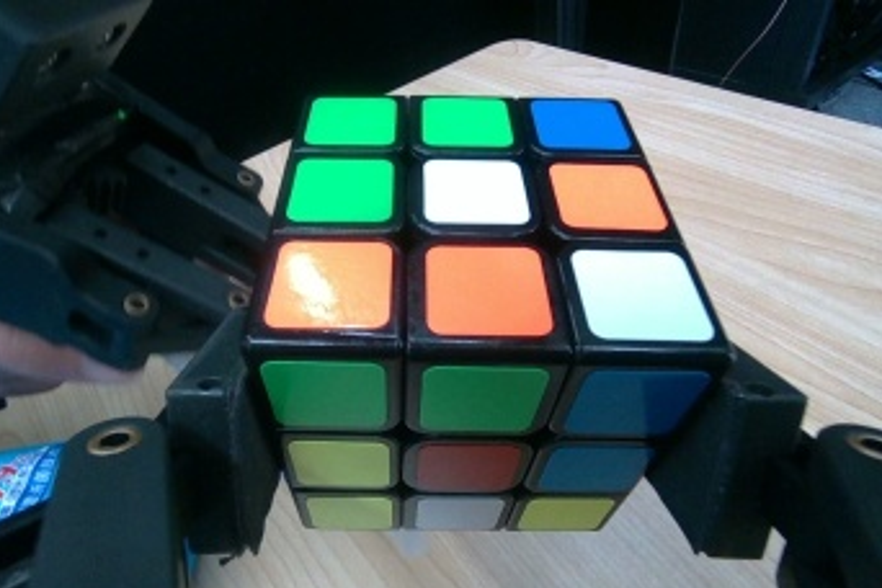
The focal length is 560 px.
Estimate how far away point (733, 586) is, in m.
0.168
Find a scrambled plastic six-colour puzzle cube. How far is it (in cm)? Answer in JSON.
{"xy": [488, 346], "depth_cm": 6.8}
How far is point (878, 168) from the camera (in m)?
0.291
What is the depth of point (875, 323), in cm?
22.4
